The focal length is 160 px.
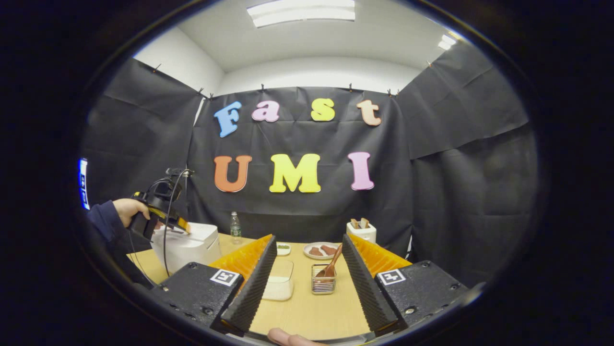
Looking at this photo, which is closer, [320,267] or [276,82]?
[320,267]

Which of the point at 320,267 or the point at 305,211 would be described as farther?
the point at 305,211

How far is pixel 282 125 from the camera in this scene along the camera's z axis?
113.4 centimetres

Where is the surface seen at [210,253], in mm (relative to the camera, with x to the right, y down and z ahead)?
(-348, 309, 396)

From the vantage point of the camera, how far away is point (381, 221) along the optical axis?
3.281ft

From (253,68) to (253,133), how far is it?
1323 millimetres

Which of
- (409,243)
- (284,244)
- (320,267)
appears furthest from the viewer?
(409,243)

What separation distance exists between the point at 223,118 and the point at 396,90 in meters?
1.846

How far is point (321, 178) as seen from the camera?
1.087 metres

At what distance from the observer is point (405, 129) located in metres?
1.097

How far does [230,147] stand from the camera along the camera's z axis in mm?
1051

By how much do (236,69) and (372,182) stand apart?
231.1 cm

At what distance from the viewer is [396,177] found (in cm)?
103.5

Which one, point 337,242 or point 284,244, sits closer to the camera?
point 284,244

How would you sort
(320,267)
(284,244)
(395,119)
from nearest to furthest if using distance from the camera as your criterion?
(320,267), (284,244), (395,119)

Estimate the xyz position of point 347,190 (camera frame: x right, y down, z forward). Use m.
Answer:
(0.271, 0.110, 1.050)

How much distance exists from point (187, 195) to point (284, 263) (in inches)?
37.49

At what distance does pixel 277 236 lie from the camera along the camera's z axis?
102.3 centimetres

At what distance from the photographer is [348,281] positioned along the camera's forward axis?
0.423 metres

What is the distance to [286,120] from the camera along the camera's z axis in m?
1.148

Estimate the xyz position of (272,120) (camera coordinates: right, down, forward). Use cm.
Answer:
(-29.0, -50.0, 112.4)

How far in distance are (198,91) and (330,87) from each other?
1348mm

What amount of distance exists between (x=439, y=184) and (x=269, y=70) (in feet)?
7.184
